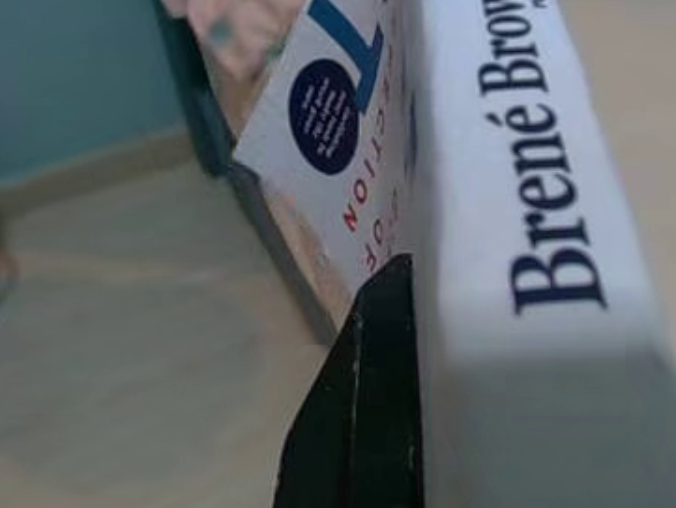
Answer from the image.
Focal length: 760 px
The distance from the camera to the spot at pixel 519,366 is 6 centimetres.
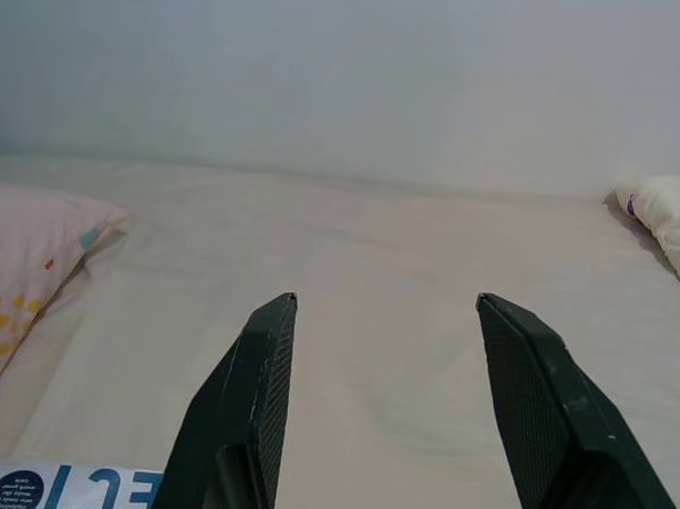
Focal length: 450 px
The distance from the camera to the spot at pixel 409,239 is 75 centimetres.
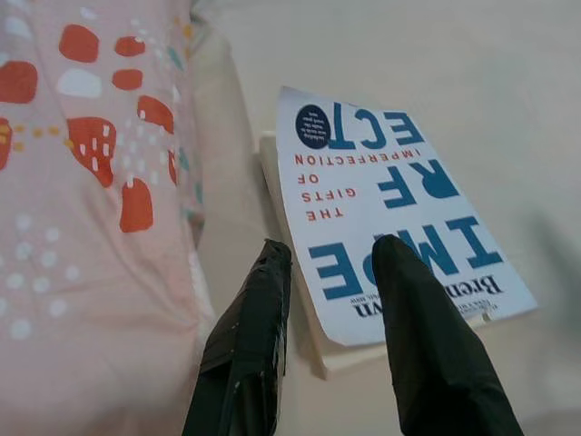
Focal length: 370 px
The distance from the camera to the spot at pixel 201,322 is 18 centimetres.
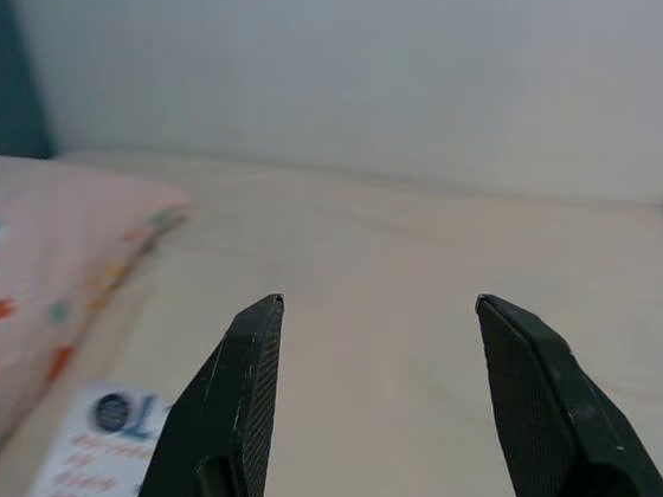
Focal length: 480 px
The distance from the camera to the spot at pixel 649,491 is 6 centimetres.
